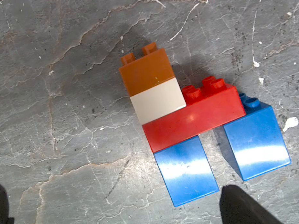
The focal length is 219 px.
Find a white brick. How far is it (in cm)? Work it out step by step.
Pixel: (158, 105)
Edge pixels: (135, 112), (180, 91)
Apparent span = √((180 − 135)² + (112 − 91)²) = 50 px
Actual span ≈ 3.1 cm
Distance from the camera = focal length × actual span ÷ apparent span = 219 × 3.1 ÷ 50 = 13.6 cm
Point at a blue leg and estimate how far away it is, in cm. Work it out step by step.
Pixel: (186, 172)
Edge pixels: (176, 145), (197, 199)
Apparent span = √((197 − 176)² + (199 − 145)²) = 58 px
Actual span ≈ 3.7 cm
Distance from the camera = focal length × actual span ÷ apparent span = 219 × 3.7 ÷ 58 = 14.0 cm
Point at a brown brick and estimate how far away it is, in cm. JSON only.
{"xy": [145, 70], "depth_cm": 13.7}
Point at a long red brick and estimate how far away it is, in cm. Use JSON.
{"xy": [193, 119], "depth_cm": 13.8}
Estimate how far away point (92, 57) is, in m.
0.170
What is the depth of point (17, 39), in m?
0.173
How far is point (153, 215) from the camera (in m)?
0.180
